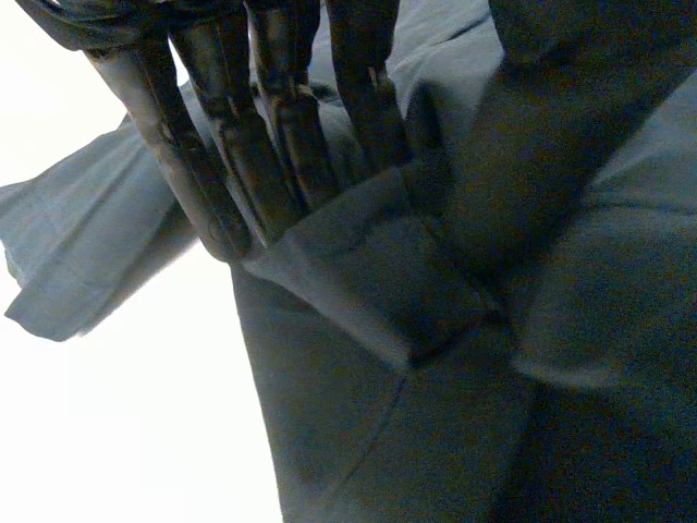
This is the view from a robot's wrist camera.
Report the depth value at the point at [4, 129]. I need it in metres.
0.554 m
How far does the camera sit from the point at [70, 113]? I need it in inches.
23.5 in
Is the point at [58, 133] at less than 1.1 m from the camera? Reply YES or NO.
YES
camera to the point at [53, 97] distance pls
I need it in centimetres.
58.0 cm
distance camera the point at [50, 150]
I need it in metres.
0.593 m
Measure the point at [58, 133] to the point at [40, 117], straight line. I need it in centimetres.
2.7 cm
